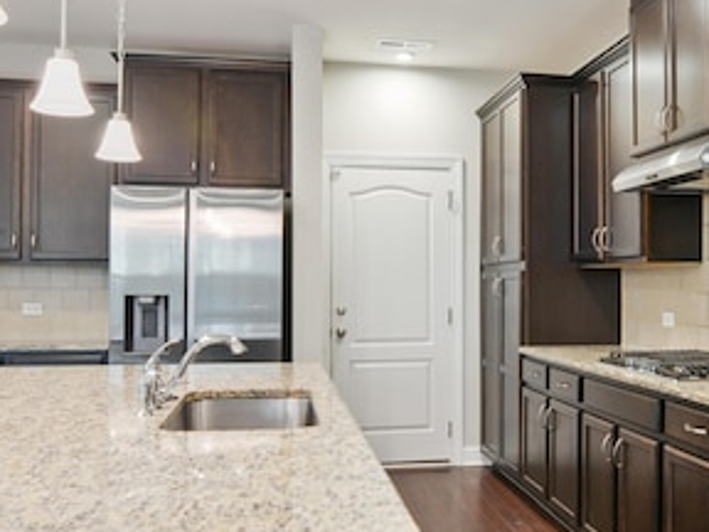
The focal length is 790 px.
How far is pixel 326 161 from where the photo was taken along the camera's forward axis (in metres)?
5.30

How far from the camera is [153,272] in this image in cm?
445

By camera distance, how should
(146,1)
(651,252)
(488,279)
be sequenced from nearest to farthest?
(651,252), (146,1), (488,279)

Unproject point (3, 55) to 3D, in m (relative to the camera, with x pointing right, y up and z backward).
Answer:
(-2.12, 1.29, -5.12)

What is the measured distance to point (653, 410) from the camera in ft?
9.23

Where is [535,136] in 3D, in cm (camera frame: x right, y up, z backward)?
(105, 74, -444)

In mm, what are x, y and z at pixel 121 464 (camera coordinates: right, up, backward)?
(-440, -383, -1574)

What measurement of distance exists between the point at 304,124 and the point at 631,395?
245cm

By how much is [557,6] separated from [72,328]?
11.4 feet

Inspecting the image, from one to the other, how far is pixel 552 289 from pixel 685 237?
970 mm

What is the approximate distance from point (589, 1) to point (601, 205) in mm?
1067

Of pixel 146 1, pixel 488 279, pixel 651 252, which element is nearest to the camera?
pixel 651 252

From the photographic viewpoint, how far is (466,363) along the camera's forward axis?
5387 millimetres

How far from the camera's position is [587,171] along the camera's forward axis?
4.32 meters

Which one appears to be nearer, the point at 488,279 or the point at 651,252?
the point at 651,252

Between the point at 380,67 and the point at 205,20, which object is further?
the point at 380,67

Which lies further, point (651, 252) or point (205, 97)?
point (205, 97)

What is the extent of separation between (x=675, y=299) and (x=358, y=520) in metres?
3.13

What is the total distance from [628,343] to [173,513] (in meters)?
3.64

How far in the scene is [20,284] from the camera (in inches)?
202

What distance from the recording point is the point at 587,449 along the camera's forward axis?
11.4ft

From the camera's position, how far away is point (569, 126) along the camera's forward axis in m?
4.45

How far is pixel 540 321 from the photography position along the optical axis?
4406 mm
